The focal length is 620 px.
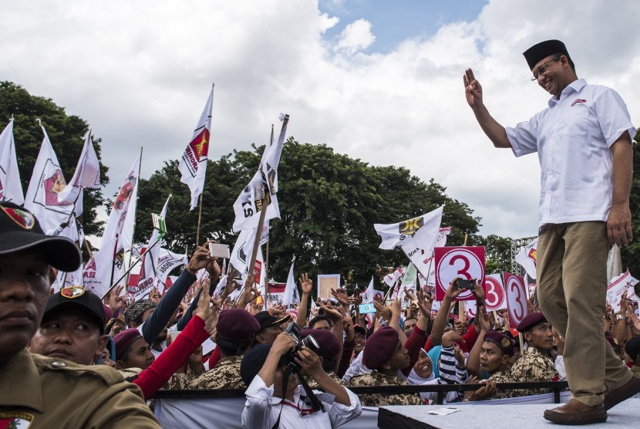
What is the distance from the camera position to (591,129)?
336 cm

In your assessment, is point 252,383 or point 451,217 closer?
point 252,383

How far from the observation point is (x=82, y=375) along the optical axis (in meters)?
1.31

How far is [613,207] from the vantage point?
3.18 metres

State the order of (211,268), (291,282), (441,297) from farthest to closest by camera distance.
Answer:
(291,282) > (441,297) > (211,268)

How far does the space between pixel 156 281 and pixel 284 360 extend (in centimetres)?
1169

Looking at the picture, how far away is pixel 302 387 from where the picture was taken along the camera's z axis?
412 cm

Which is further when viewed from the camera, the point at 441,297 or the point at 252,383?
the point at 441,297

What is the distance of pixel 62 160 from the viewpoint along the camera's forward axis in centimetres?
3322

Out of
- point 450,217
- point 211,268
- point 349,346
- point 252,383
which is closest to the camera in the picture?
point 252,383

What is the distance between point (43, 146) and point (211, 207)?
27.5 metres

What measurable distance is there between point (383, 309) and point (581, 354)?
4007 mm

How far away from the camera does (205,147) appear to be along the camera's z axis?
12141mm

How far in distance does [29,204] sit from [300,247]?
25.8 m

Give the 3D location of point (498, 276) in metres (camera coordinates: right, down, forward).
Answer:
(3.38, 1.17, 11.66)

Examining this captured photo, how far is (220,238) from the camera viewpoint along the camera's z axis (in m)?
39.6

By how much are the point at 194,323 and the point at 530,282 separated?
46.9ft

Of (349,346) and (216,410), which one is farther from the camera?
(349,346)

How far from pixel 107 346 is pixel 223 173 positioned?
38.8 meters

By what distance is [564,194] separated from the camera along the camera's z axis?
3357mm

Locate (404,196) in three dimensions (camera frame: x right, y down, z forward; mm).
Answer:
(6250, -1341, 45625)

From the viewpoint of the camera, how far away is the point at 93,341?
302 cm

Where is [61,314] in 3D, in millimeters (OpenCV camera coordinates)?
(-1247, 481, 2971)
